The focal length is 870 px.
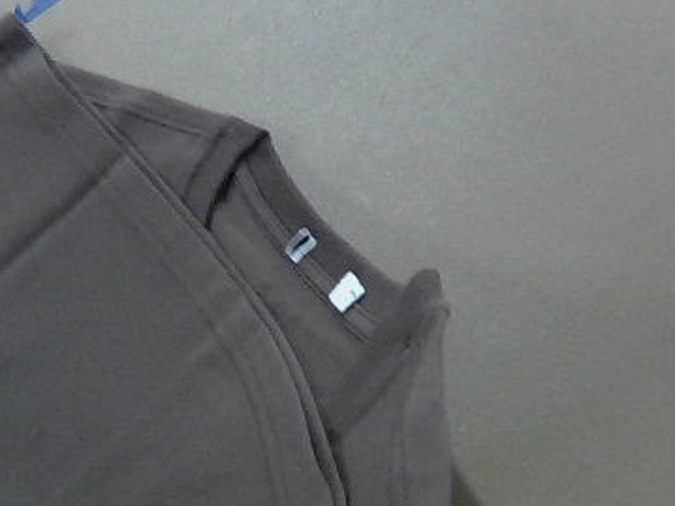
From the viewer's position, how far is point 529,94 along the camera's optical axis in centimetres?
38.8

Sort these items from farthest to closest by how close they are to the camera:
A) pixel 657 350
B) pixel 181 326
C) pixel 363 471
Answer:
pixel 181 326, pixel 657 350, pixel 363 471

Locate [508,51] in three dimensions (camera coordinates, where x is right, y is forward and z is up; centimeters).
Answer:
(7.7, 39.7, 9.0)

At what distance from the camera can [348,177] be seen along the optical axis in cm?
39.3

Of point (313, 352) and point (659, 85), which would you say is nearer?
point (313, 352)

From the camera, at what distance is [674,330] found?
1.130 feet

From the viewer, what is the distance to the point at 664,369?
1.117 feet

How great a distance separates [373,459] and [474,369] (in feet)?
0.204

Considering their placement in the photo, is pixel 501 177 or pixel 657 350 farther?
pixel 501 177

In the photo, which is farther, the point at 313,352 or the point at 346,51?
the point at 346,51

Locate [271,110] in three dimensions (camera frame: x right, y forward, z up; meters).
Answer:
(-0.031, 0.412, 0.067)

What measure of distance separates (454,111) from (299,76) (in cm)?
7.6

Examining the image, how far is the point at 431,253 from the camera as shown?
374mm

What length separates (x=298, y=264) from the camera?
0.369m

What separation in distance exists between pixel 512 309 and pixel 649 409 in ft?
0.216

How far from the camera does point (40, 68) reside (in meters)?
0.435

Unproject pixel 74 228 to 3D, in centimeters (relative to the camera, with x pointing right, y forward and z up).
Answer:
(-12.1, 39.8, 1.1)

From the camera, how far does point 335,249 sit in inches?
14.56

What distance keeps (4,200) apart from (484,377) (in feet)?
0.776

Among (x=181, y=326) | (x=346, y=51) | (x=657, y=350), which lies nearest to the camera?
(x=657, y=350)

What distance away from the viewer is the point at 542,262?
36.4 centimetres

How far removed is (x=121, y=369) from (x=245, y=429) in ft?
0.211
